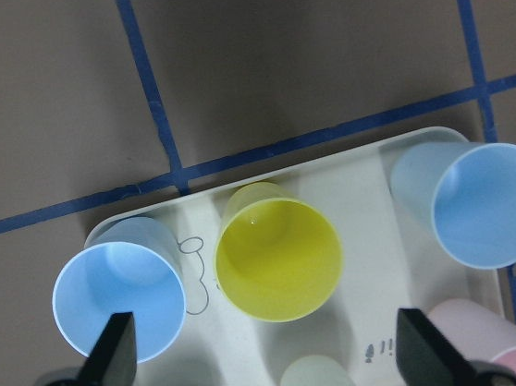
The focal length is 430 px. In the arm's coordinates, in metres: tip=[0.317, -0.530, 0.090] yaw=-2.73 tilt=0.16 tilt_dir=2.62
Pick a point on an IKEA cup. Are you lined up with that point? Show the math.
IKEA cup: pixel (126, 272)
Spot straight below the gripper: (232, 215)
Error right in the image: about -0.067 m
Error up in the image: about -0.033 m
Image right, in the arm's axes = (cos(yaw), sin(yaw)) = (cos(-2.73), sin(-2.73)) = (-0.916, -0.400)
Image up, in the arm's axes = (-sin(yaw), cos(yaw)) = (0.400, -0.916)
Move = error right * image right + error up * image up = -0.067 * (-0.916, -0.400) + (-0.033) * (0.400, -0.916) = (0.048, 0.057) m
Goal = tip + move = (0.317, -0.530) + (0.048, 0.057) = (0.365, -0.473) m
Length of the move = sqrt(0.048^2 + 0.057^2) = 0.075 m
Lined up (within 0.02 m)? 0.075 >= 0.02, so no
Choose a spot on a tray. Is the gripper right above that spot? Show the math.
Tray: pixel (397, 266)
Spot straight below the gripper: (232, 215)
Error right in the image: about 0.112 m
Error up in the image: about -0.041 m
Image right, in the arm's axes = (cos(yaw), sin(yaw)) = (cos(-2.73), sin(-2.73)) = (-0.916, -0.400)
Image up, in the arm's axes = (-sin(yaw), cos(yaw)) = (0.400, -0.916)
Move = error right * image right + error up * image up = 0.112 * (-0.916, -0.400) + (-0.041) * (0.400, -0.916) = (-0.119, -0.007) m
Goal = tip + move = (0.317, -0.530) + (-0.119, -0.007) = (0.198, -0.537) m
Length of the move = sqrt((-0.119)^2 + (-0.007)^2) = 0.119 m
Lined up (within 0.02 m)? 0.119 >= 0.02, so no
